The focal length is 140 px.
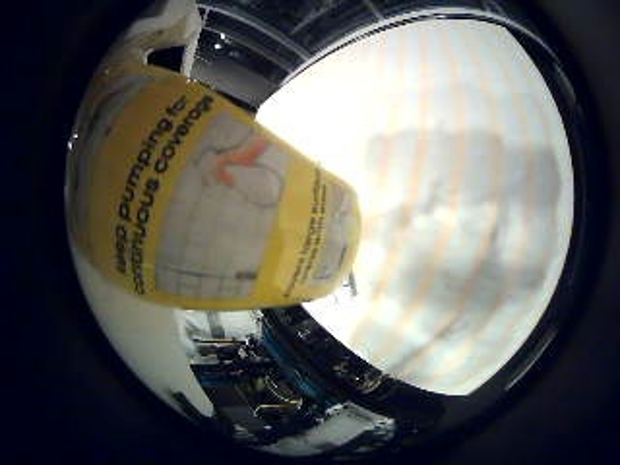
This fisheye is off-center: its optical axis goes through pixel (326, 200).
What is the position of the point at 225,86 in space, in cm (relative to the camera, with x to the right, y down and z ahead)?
(-178.1, -179.0, 173.5)

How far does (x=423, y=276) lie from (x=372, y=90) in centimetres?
43.5

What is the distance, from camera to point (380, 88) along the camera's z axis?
317 mm

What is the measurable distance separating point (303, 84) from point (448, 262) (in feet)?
3.008

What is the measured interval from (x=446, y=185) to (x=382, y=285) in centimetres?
20.1

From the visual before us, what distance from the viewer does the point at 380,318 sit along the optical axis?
0.665 ft

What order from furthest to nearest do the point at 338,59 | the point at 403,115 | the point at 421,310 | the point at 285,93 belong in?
1. the point at 285,93
2. the point at 338,59
3. the point at 403,115
4. the point at 421,310

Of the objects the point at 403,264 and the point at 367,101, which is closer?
the point at 403,264

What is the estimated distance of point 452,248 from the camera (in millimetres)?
165

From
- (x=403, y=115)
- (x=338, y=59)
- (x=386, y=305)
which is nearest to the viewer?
(x=386, y=305)

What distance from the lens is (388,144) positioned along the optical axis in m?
0.276

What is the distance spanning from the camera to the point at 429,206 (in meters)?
0.204

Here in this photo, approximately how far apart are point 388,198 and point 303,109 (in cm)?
53.8

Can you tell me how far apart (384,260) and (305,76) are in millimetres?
938

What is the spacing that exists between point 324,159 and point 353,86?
0.845 ft

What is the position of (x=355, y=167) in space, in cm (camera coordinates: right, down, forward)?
(5.5, -5.5, 32.1)

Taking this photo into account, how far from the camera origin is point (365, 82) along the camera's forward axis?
1.178 feet

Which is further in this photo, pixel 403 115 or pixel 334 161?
pixel 334 161

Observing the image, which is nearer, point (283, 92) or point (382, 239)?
point (382, 239)

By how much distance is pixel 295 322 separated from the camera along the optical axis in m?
0.341

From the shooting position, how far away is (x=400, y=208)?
237 mm

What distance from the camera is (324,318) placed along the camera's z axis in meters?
0.278

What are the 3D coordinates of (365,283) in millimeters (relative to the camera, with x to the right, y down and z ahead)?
(65, 174, 244)
